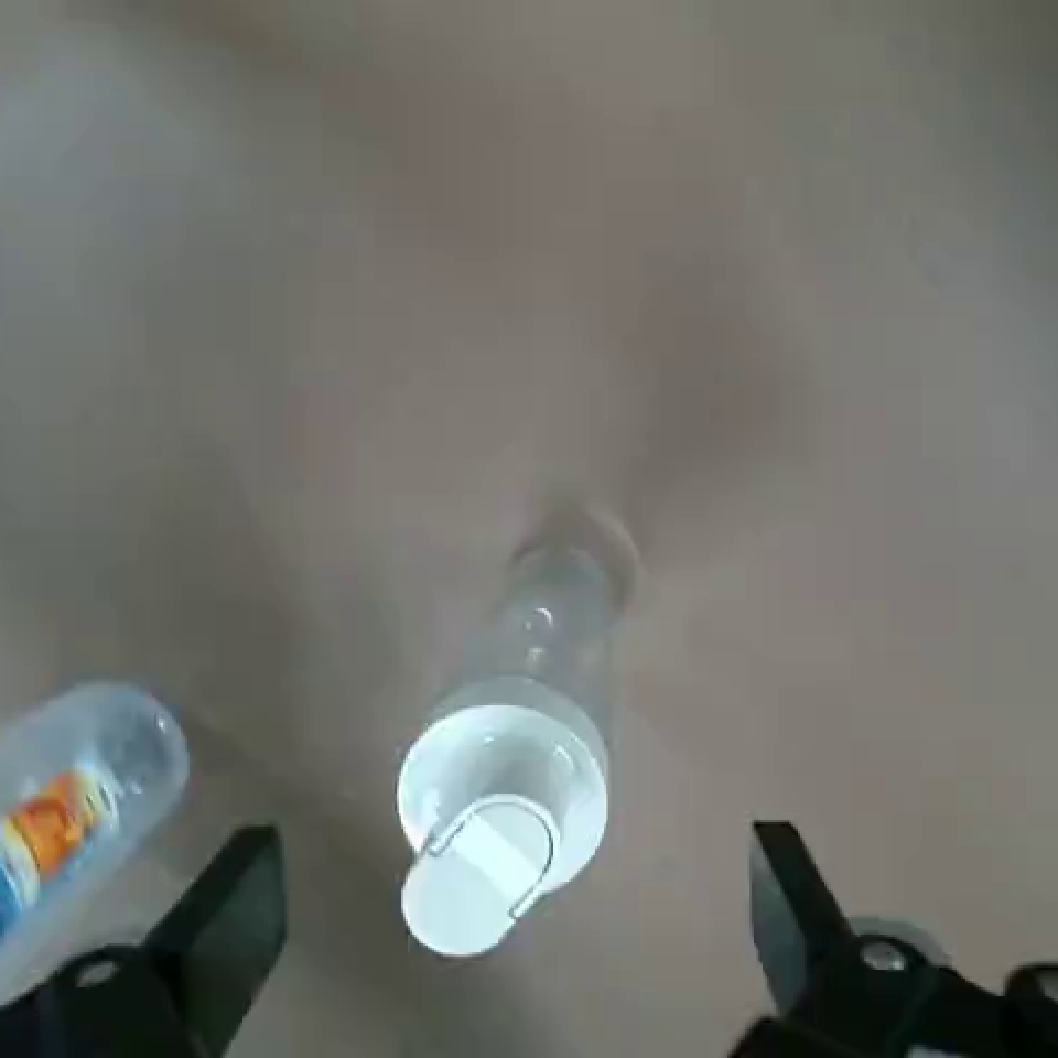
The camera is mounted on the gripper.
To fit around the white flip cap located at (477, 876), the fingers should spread 1 inch.
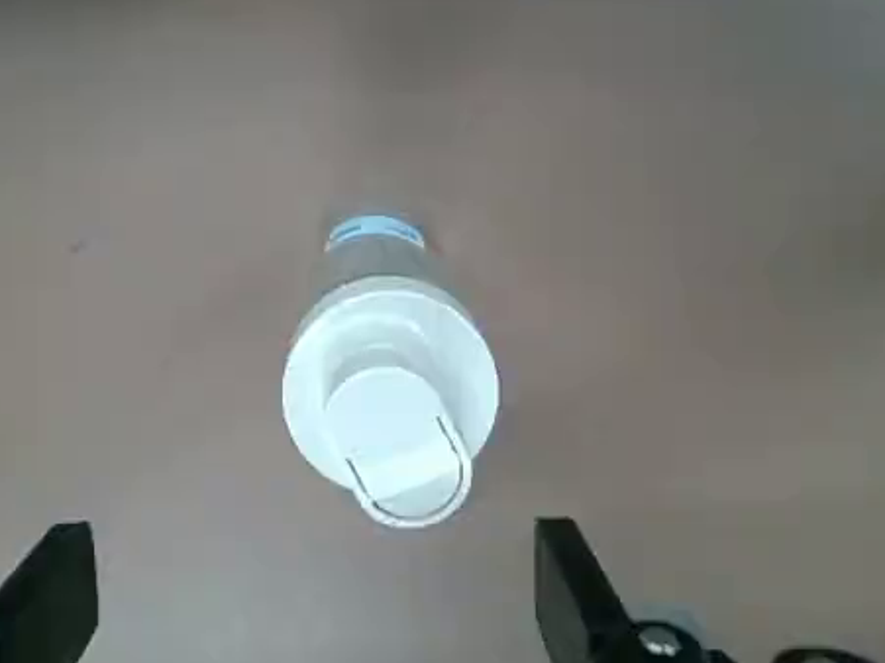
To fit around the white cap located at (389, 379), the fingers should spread 2 inches.
